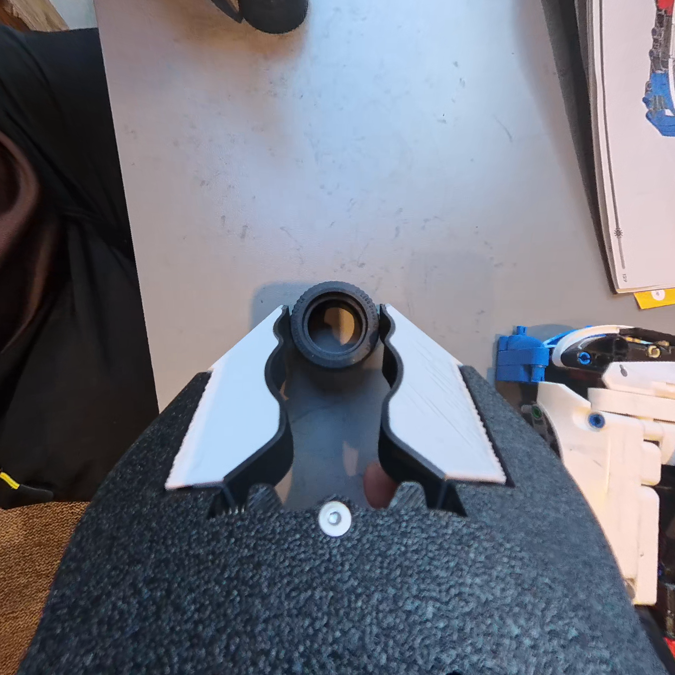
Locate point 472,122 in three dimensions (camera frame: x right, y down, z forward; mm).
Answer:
(84, -134, 177)

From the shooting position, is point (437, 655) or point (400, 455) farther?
point (400, 455)

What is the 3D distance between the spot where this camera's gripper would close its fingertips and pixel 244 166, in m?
0.10

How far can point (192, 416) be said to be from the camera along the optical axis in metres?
0.08

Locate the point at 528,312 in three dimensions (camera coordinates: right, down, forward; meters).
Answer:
(0.110, -0.014, 0.163)

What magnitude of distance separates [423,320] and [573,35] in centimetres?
22.3

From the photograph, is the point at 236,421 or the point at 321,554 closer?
the point at 321,554

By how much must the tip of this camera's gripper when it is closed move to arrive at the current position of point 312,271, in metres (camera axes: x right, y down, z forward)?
(-0.014, -0.023, 0.006)

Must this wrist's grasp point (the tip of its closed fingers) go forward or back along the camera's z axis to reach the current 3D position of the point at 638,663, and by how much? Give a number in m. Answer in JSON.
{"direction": "back", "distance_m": 0.113}

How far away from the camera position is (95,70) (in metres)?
0.28

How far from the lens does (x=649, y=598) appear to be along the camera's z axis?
0.10m

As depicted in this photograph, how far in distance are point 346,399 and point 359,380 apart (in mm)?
12

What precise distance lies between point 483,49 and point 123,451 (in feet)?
1.31

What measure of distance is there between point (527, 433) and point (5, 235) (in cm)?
34.7

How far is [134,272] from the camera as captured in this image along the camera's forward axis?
28.7 cm

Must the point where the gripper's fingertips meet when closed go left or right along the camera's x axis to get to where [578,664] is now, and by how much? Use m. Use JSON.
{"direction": "right", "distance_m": 0.032}

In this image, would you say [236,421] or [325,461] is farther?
[325,461]

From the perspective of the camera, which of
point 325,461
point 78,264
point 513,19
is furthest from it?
point 78,264

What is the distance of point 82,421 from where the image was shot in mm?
231

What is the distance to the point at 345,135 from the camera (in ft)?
0.56

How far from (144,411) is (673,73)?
1.465 feet

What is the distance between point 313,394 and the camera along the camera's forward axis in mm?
150

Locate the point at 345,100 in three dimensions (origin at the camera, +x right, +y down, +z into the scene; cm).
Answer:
(0.5, -14.5, 17.4)

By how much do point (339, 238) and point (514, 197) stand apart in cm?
11.0

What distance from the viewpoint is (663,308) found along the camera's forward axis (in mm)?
168

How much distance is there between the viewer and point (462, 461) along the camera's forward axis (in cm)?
6.6

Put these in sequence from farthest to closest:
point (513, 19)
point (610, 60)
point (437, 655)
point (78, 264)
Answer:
1. point (78, 264)
2. point (513, 19)
3. point (610, 60)
4. point (437, 655)
